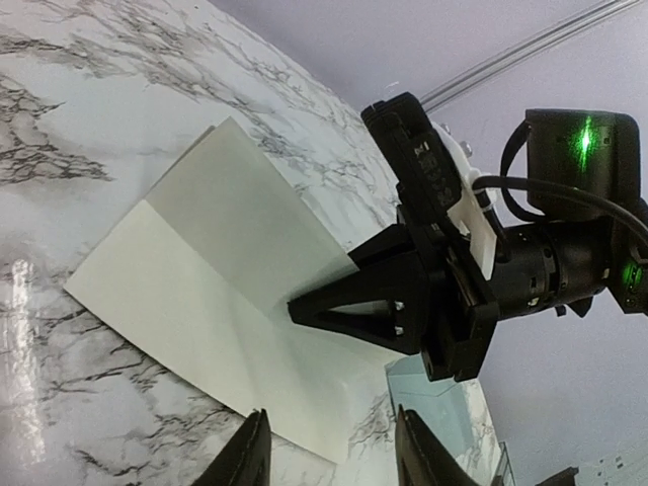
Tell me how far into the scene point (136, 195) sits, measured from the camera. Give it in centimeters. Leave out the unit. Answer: 16.6
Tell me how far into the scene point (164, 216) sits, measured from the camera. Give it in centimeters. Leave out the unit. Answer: 17.3
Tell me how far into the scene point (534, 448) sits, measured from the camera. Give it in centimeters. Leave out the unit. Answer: 50.5
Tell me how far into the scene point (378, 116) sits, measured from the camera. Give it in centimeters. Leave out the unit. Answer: 12.4
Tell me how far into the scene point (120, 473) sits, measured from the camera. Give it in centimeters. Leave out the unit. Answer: 9.9
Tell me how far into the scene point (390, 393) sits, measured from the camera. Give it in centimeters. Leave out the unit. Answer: 28.7
